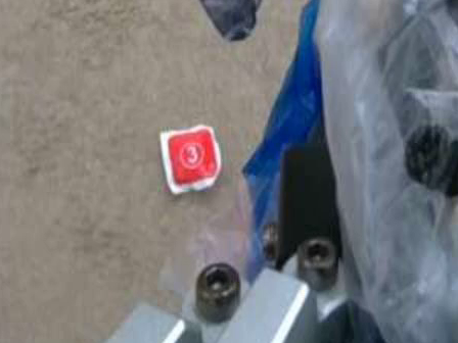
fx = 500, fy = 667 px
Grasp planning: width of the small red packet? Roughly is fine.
The small red packet: about 5 cm.
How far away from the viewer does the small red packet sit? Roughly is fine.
About 44 cm from the camera.
